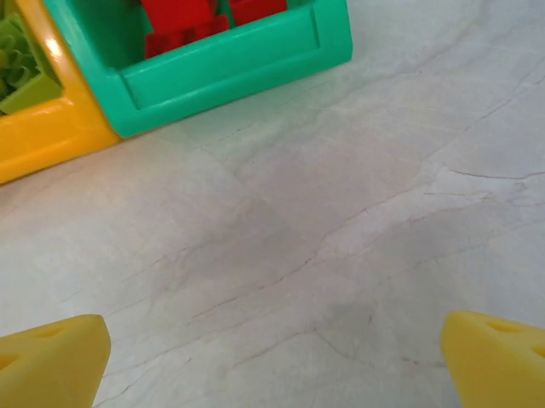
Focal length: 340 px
Which way is the red legos at (183, 13), left or right of the gripper jaws?
To line up with the red legos at (183, 13), the gripper must shift left.

Which way is the orange bin at (43, 137), left or right of the gripper jaws?
To line up with the orange bin at (43, 137), the gripper must shift left.

Which way is the green bin at (231, 69), left or right of the gripper jaws?
To line up with the green bin at (231, 69), the gripper must shift left.

Which way is the lime legos at (13, 43), left or right of the gripper jaws?
To line up with the lime legos at (13, 43), the gripper must shift left.

Report the distance the red legos at (183, 13) lies ahead of the fingertips along the gripper's heading. Measure in millimeters.
Counting only the direction the gripper points, the red legos at (183, 13) is ahead of the jaw tips by 129 mm.

How far is the green bin at (231, 69) beyond where the jaws currently end, along the gripper axis, in millimeters?
In the gripper's forward direction, the gap from the tips to the green bin at (231, 69) measures 98 mm.

Please estimate how far the lime legos at (13, 43) lies ahead of the gripper tips along its pointing axis. Measure in millimeters.
The axial distance from the jaws to the lime legos at (13, 43) is 150 mm.

